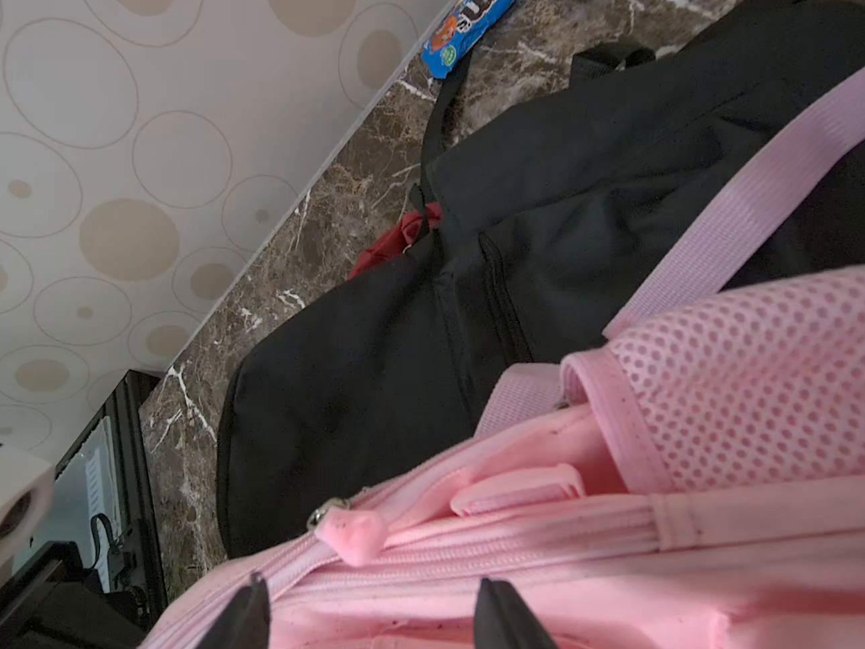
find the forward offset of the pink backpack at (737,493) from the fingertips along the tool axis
0.014 m.
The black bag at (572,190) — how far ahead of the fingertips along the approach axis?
0.197 m.
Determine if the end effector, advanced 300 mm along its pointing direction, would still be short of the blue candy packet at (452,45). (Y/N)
Y.
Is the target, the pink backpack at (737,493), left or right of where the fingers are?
Right.
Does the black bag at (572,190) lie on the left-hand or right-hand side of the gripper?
Right.
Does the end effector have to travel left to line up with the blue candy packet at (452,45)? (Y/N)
N.
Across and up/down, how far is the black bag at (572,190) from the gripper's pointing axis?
Right by 0.109 m / up by 0.051 m.
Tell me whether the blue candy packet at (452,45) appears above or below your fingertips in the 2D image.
Above.
